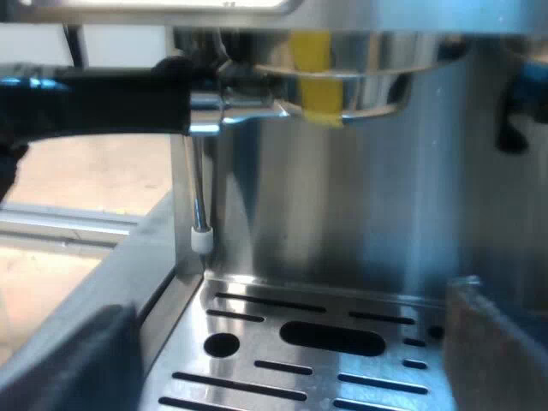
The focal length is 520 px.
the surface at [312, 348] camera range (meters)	0.272
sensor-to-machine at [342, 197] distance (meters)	0.292
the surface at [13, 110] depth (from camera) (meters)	0.193
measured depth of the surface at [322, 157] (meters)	0.284
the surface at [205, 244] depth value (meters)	0.311
